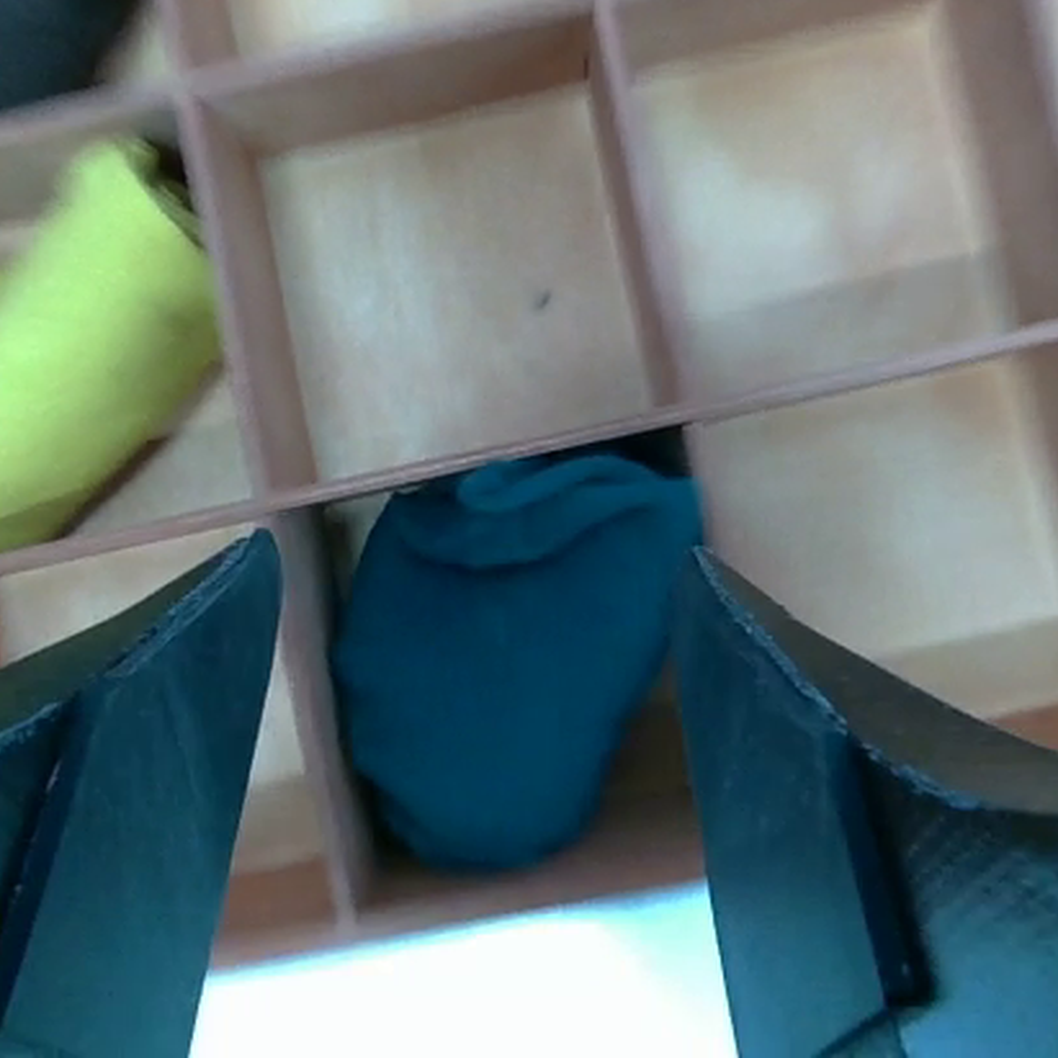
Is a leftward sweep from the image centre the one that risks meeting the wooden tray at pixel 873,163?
no
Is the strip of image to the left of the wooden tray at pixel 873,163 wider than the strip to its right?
yes
